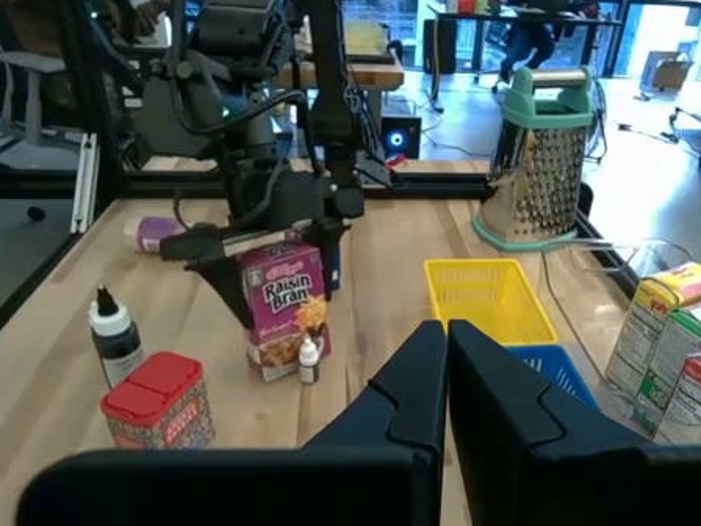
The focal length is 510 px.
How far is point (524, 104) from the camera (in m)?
0.648
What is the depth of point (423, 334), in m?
0.097
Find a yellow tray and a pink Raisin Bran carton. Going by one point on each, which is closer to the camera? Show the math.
Yellow tray: at (481, 288), depth ≈ 60.4 cm
Pink Raisin Bran carton: at (282, 265), depth ≈ 45.6 cm
Compare the depths: 45.6 < 60.4
Closer to the camera: pink Raisin Bran carton
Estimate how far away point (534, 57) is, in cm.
403.9
